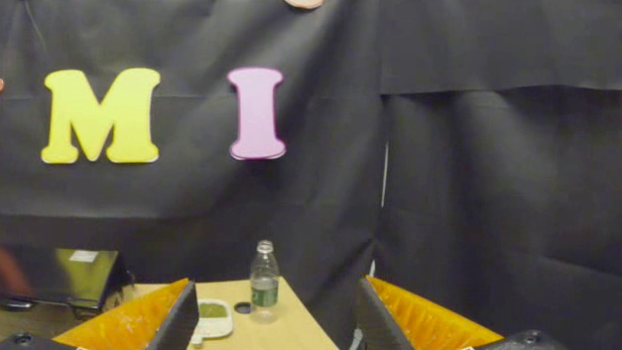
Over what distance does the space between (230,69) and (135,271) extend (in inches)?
29.97

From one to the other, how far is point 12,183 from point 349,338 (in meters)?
1.416

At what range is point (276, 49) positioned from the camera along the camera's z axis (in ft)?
3.076

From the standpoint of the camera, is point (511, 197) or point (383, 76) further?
point (383, 76)

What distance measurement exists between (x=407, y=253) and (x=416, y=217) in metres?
0.138

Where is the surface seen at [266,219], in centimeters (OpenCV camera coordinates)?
(-13.9, 16.1, 99.0)

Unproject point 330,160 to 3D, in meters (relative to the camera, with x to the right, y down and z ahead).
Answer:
(0.066, -0.055, 1.049)

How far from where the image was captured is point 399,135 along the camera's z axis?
1.028 m

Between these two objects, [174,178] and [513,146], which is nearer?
[513,146]

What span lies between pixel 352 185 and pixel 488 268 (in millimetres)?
544

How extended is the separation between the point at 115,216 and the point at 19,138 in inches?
16.37

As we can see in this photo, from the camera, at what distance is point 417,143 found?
95.8 centimetres

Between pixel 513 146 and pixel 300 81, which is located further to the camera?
pixel 300 81

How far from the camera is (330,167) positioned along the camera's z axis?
1.051 m

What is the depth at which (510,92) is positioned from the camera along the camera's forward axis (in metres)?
0.661

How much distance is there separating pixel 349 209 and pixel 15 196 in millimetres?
1094

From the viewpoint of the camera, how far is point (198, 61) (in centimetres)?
85.2

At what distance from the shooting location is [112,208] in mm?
782

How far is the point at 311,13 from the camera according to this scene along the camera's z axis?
0.972 m

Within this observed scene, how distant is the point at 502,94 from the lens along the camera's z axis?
0.682m

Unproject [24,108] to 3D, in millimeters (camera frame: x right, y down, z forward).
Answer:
(-831, -214, 622)
